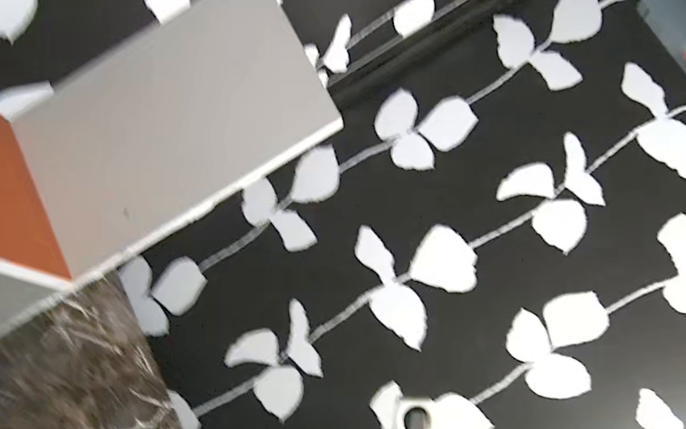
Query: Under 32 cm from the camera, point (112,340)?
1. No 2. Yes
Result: 1
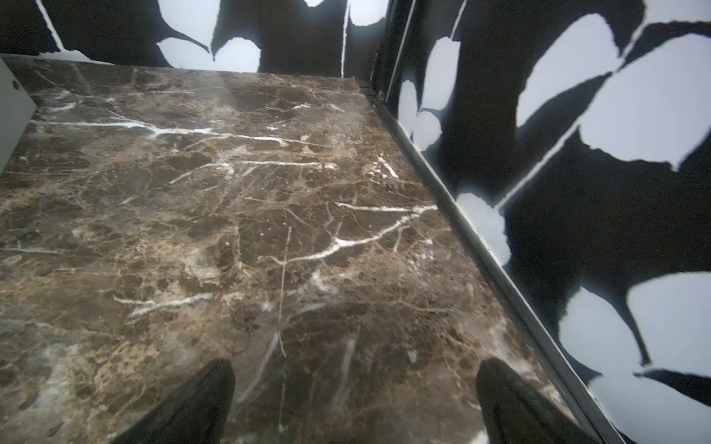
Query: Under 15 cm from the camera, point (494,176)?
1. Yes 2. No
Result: 2
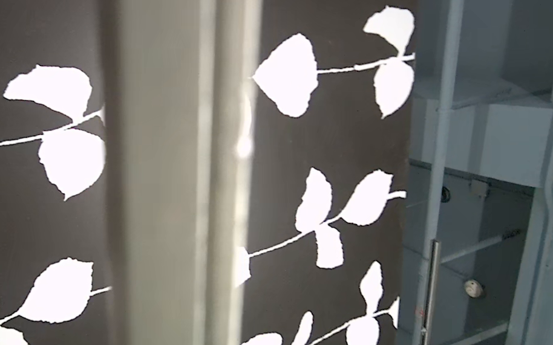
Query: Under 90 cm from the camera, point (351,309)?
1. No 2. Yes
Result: 2
